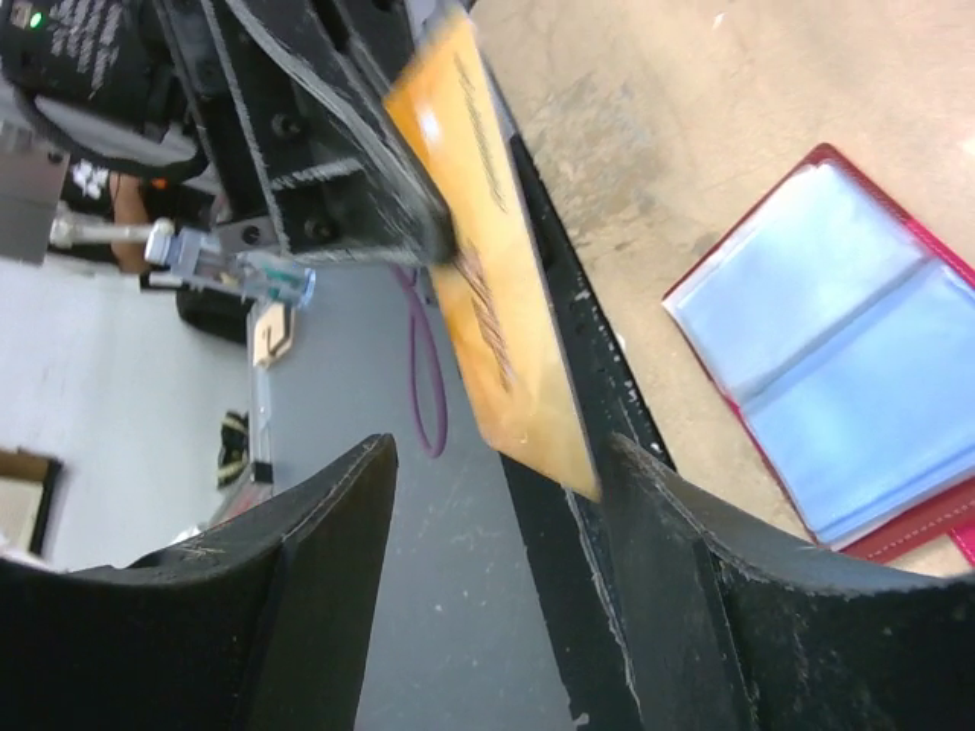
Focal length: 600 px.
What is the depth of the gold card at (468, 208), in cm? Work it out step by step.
Real size ~ 8.7 cm
Edge pixels: (423, 47), (543, 474)
Apparent size = sqrt((543 - 423)**2 + (474 - 47)**2) = 444 px
Depth = focal length * real size / apparent size = 600 * 8.7 / 444 = 11.8 cm
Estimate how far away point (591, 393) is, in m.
0.35
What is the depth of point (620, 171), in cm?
36.5
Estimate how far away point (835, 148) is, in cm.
26.1
